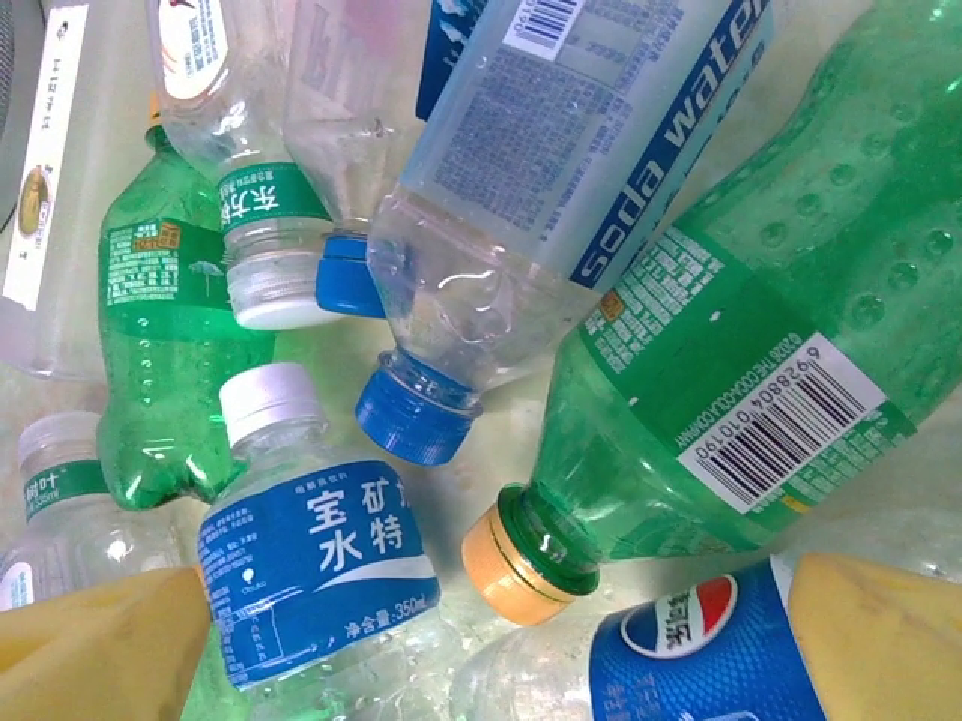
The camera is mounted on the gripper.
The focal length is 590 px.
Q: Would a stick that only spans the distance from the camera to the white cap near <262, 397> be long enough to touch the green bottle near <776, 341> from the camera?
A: yes
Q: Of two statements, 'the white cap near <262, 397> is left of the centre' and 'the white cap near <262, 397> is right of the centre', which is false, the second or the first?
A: the second
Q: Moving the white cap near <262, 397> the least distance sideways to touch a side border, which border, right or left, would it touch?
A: left
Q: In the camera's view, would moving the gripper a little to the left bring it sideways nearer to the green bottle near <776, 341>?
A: no
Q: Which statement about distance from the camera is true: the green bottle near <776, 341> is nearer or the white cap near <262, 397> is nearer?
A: the green bottle is nearer
